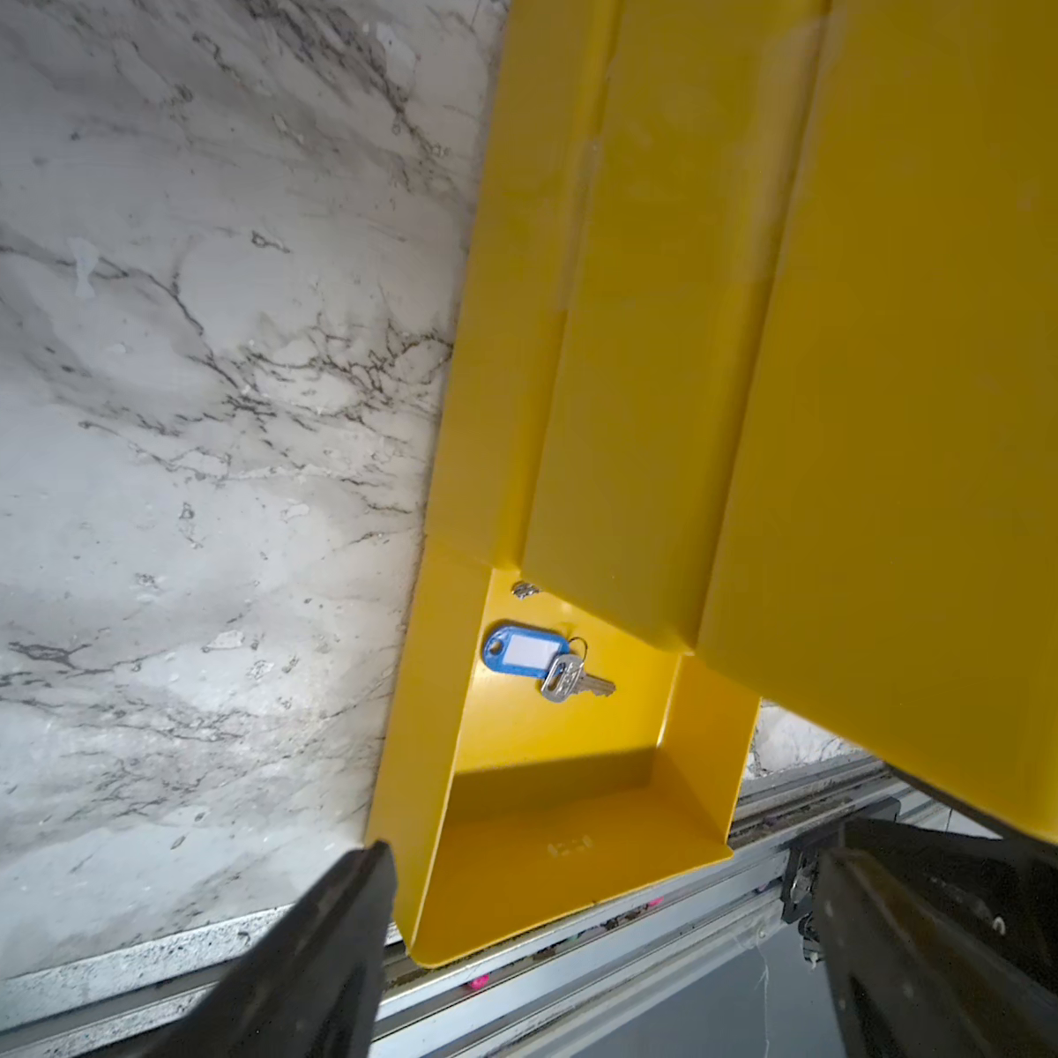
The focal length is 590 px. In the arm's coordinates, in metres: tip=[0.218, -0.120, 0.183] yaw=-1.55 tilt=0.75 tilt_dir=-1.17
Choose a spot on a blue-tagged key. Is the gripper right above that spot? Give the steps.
Blue-tagged key: pixel (519, 648)
Going straight down, the gripper lands at: (305, 608)
Gap right in the picture ≈ 0.088 m
Gap up in the picture ≈ -0.037 m
Picture right, in the arm's axes = (cos(yaw), sin(yaw)) = (cos(-1.55), sin(-1.55)) = (0.021, -1.000)
Picture up, in the arm's axes = (-sin(yaw), cos(yaw)) = (1.000, 0.021)
Move = gap right × picture right + gap up × picture up = 0.088 × (0.021, -1.000) + (-0.037) × (1.000, 0.021) = (-0.035, -0.089) m
Target = tip + move = (0.218, -0.120) + (-0.035, -0.089) = (0.183, -0.209) m
Length of the move = √((-0.035)² + (-0.089)²) = 0.096 m
Lined up (within 0.02 m)? 0.096 ≥ 0.02, so no
